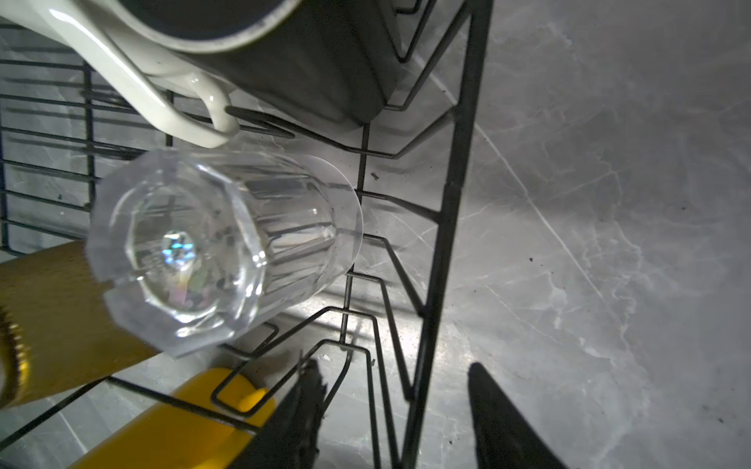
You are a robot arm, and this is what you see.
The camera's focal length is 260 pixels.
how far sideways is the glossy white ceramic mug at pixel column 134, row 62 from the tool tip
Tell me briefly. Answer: Probably 107 mm to the left.
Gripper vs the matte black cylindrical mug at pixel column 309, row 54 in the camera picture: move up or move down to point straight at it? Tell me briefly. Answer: Up, in the camera frame.
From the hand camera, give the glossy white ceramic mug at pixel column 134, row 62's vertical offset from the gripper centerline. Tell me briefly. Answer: Looks like 95 mm up.
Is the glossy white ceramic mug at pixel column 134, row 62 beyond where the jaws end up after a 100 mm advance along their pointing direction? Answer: no
